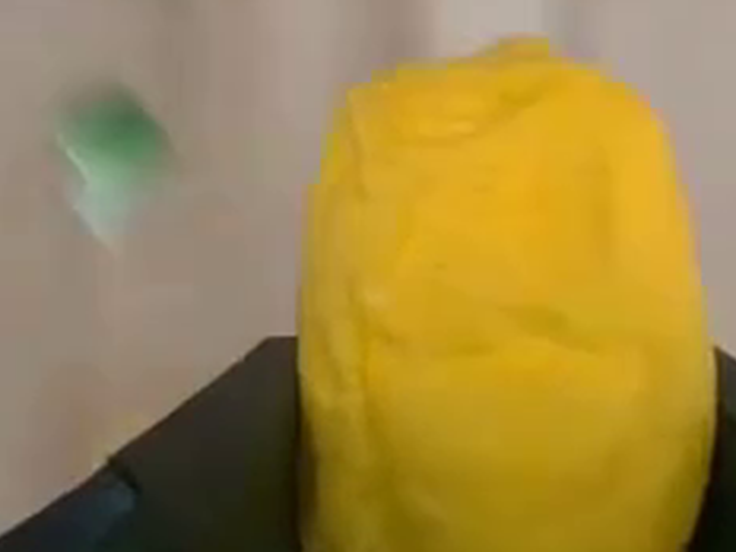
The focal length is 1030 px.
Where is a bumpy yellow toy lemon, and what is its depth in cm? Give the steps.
Position in the image: (506, 350)
Opposite edges: (303, 384), (712, 369)
Span in the image = sqrt((712 - 303)**2 + (384 - 369)**2) = 409 px
Real span ~ 3.5 cm
Depth = focal length * real span / span in the image = 1030 * 3.5 / 409 = 8.8 cm
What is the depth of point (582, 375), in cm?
8.2
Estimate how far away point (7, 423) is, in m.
0.293
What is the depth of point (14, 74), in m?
0.292
